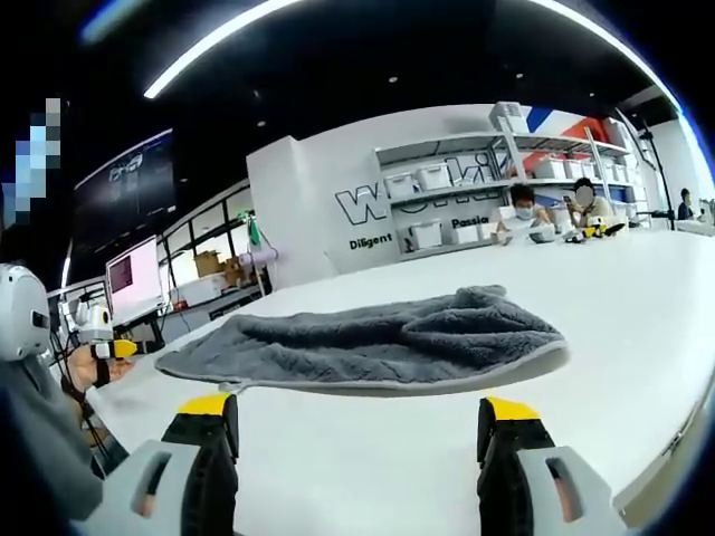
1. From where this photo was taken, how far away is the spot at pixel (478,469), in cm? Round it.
8cm
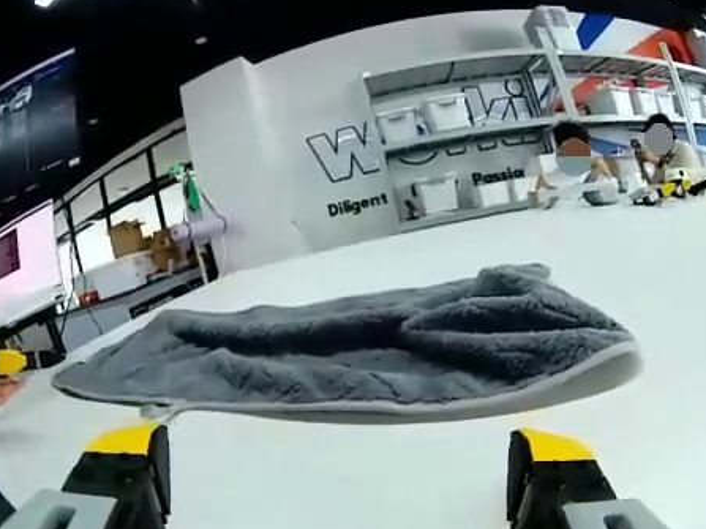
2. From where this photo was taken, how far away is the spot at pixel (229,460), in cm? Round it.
16cm
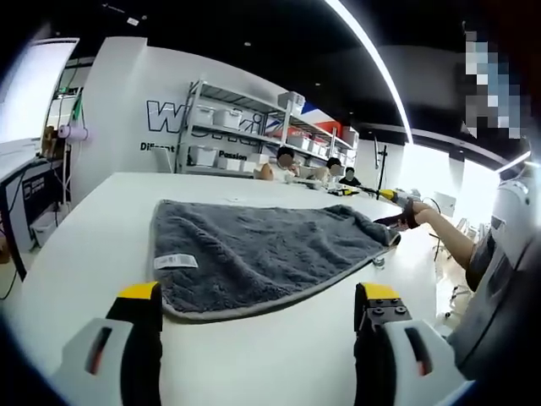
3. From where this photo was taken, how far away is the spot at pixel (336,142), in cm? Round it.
421cm
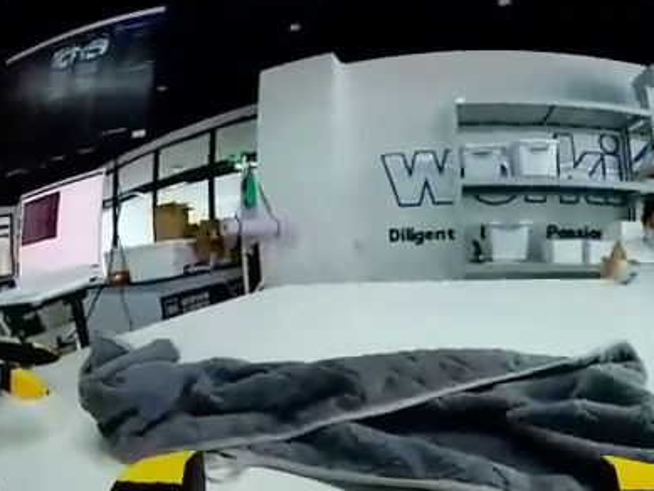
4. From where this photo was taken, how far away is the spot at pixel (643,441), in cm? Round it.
13cm
